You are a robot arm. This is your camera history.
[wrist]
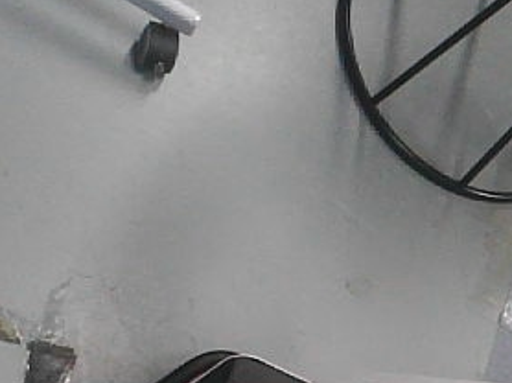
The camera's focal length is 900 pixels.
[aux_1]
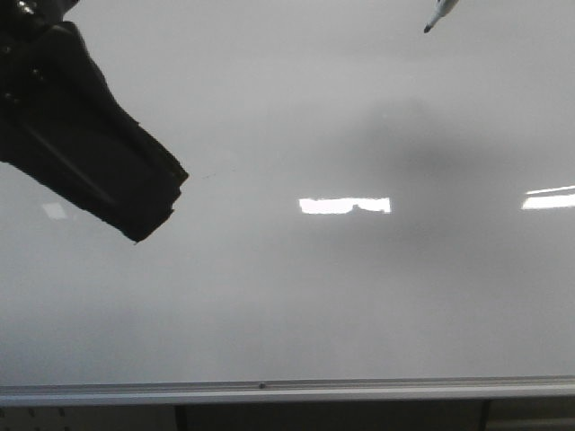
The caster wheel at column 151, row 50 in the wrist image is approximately 2.0 inches in width.
